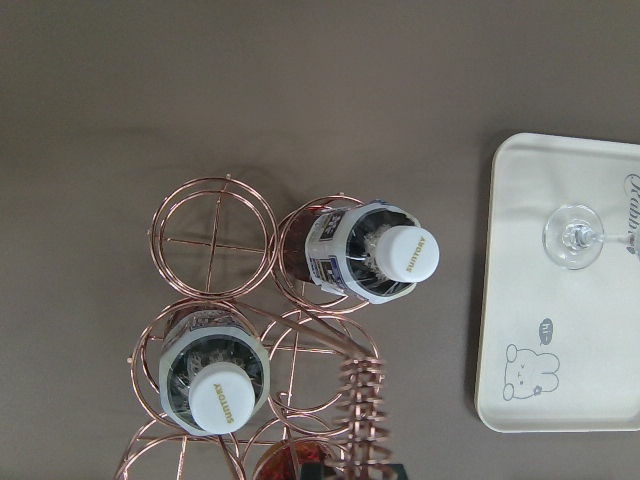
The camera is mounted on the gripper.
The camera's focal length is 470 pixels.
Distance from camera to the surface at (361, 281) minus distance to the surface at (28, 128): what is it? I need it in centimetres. -13.3 cm.
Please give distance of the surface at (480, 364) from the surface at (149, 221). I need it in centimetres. 35.5 cm.
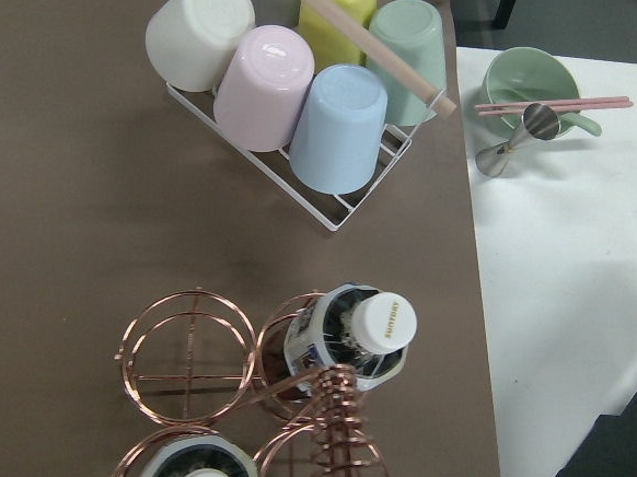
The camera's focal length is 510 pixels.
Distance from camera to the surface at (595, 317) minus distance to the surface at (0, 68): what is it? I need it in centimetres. 16.0 cm.
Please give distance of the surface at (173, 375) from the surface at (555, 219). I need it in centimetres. 52.7 cm.
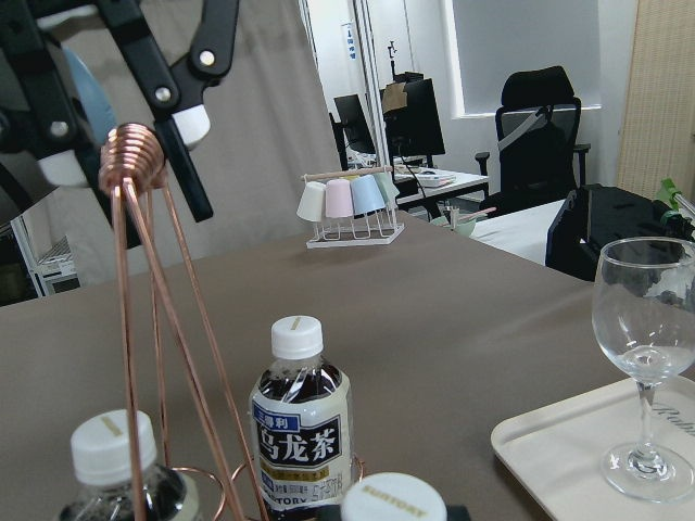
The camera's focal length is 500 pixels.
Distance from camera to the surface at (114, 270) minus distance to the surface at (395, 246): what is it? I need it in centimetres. 62.9 cm.
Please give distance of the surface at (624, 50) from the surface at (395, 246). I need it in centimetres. 230.3 cm.
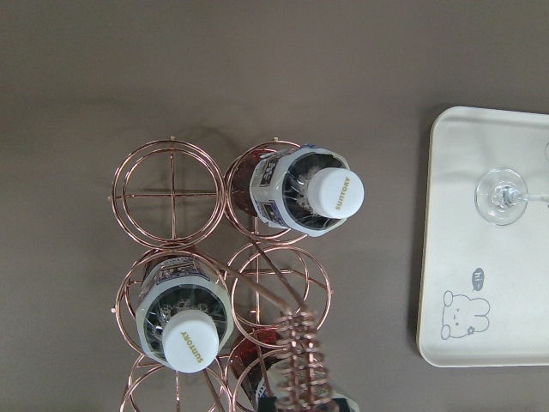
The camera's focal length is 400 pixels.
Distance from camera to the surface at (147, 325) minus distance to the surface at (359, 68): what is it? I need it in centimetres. -19.8 cm.
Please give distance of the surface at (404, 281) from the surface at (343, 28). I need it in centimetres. 29.8 cm.
